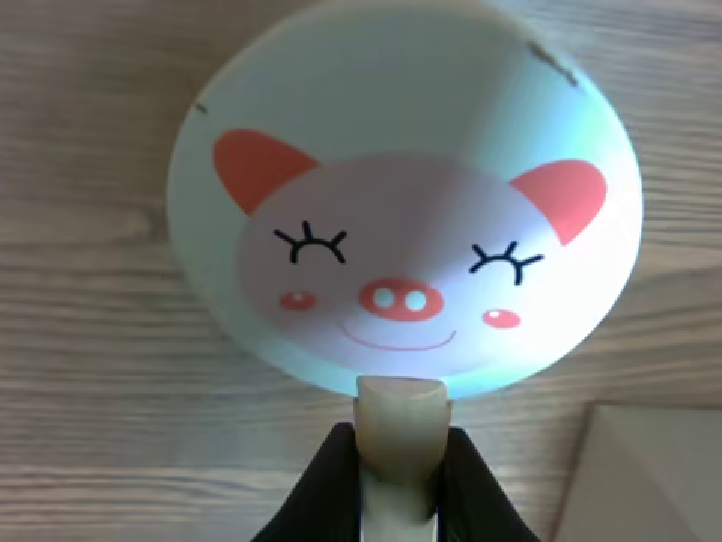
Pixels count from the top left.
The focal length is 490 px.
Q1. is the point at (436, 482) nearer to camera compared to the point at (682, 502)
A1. yes

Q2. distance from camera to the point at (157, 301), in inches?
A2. 8.2 in

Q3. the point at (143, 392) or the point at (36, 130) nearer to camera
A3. the point at (36, 130)

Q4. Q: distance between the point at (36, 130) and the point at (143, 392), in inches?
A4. 4.4 in

